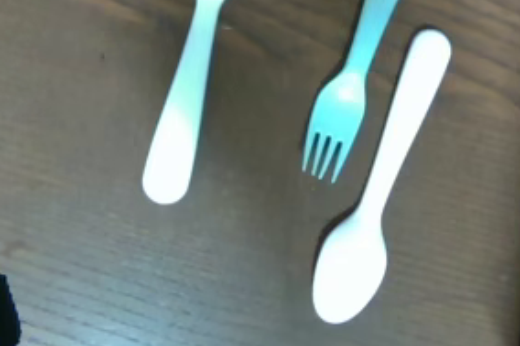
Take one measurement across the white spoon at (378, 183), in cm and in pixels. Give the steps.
Physical span: about 16.0 cm
Edges: (332, 323), (429, 30)
Apparent span = sqrt((429 - 332)^2 + (323 - 30)^2) = 309 px
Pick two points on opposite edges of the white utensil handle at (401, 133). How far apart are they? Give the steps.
Physical span: about 10.5 cm
Edges: (372, 216), (437, 32)
Apparent span = sqrt((437 - 372)^2 + (216 - 32)^2) = 195 px
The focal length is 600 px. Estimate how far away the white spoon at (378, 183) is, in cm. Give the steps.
Depth = focal length * physical span / apparent span = 600 * 16.0 / 309 = 31.1 cm
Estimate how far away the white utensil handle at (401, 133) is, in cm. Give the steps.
Depth = focal length * physical span / apparent span = 600 * 10.5 / 195 = 32.3 cm
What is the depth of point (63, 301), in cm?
27.7
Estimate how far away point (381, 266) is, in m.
0.29
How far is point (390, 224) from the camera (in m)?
0.30
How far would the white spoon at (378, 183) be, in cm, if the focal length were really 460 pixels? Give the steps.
Depth = focal length * physical span / apparent span = 460 * 16.0 / 309 = 23.8 cm
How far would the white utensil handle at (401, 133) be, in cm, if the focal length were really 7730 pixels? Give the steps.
Depth = focal length * physical span / apparent span = 7730 * 10.5 / 195 = 416.2 cm
